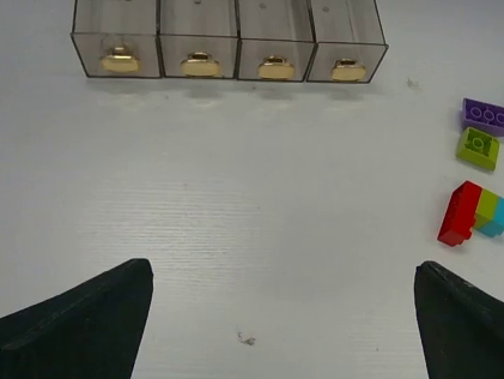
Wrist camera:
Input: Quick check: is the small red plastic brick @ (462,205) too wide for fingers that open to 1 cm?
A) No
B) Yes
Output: B
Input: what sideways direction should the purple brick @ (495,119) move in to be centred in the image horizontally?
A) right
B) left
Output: B
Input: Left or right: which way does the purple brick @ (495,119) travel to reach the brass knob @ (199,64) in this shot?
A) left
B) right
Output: A
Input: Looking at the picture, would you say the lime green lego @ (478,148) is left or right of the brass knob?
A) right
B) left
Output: A
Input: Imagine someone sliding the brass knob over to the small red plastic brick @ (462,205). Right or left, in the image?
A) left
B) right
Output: B
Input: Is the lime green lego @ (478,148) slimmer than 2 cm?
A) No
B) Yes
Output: A
